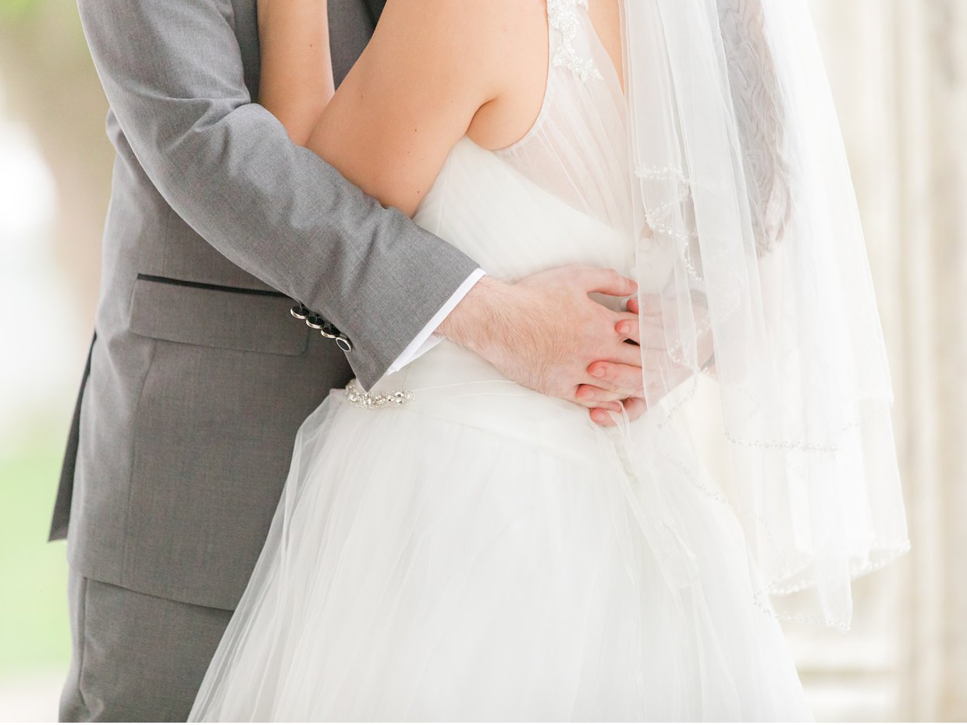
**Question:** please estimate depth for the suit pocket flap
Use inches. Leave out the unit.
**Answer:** 44.4

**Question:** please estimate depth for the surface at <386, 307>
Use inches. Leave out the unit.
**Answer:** 37.8

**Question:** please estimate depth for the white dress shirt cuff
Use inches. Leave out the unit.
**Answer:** 38.0

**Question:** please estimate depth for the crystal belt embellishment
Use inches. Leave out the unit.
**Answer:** 40.3

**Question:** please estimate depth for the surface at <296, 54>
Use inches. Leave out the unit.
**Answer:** 42.9

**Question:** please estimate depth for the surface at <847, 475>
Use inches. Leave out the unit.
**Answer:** 38.9

